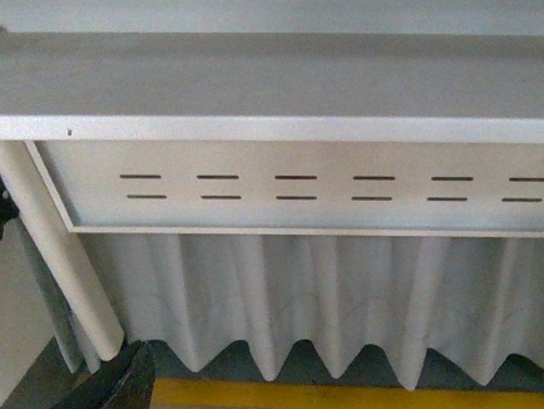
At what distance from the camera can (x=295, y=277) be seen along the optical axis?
2.372ft

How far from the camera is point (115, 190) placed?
53.8cm

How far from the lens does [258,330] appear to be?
28.49 inches

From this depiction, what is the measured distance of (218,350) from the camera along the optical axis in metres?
0.800

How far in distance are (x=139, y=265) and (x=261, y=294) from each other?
0.603 ft

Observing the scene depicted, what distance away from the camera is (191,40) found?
0.533 meters

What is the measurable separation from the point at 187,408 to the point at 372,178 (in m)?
0.506

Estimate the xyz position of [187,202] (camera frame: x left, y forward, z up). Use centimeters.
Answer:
(9.1, 55.4, 0.1)

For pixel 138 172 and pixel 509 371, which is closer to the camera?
pixel 138 172

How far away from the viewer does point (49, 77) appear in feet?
1.478

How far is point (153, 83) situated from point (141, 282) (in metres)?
0.393

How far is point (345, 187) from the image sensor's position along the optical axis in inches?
20.94

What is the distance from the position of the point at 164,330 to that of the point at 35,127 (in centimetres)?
47.4

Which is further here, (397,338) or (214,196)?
(397,338)

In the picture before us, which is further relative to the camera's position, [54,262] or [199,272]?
[199,272]

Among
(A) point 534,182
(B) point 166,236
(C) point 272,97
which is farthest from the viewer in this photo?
(B) point 166,236

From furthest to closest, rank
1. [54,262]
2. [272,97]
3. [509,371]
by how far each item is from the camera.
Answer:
[509,371] > [54,262] > [272,97]

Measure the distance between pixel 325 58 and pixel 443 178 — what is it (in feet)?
0.560

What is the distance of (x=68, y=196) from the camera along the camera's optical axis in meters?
0.549

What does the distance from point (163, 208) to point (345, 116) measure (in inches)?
10.79

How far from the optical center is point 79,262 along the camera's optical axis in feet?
2.025

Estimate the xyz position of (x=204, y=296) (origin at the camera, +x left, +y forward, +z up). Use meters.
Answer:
(0.100, 0.754, -0.139)

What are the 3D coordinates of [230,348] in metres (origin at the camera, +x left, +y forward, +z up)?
(0.070, 0.831, -0.241)
